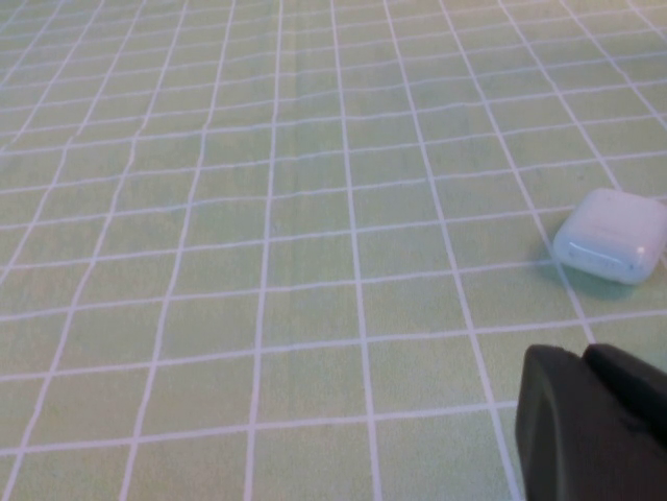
Which of point (621, 387) and point (84, 19) is the camera farther from? Point (84, 19)
Which of point (296, 203) and point (536, 16) is the camera farther from? Point (536, 16)
Which of point (175, 96) and point (289, 335) is the camera farther from? Point (175, 96)
Give the depth of point (150, 383) relative to the camera. 28.1 centimeters
how far is it point (621, 387) to point (289, 335) 20.9 centimeters
